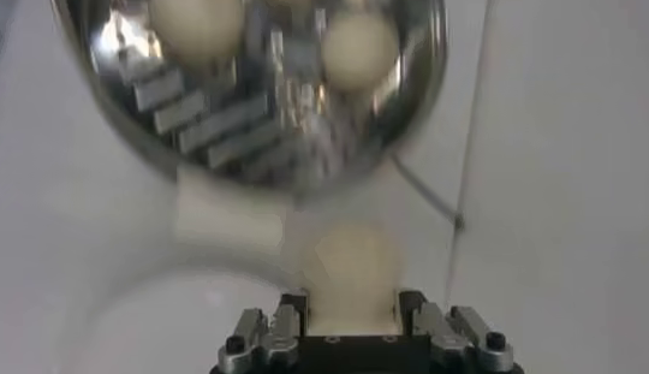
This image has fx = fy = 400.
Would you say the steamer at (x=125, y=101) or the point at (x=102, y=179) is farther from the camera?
the point at (x=102, y=179)
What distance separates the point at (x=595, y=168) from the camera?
65.3 centimeters
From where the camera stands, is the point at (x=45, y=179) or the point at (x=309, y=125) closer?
the point at (x=309, y=125)
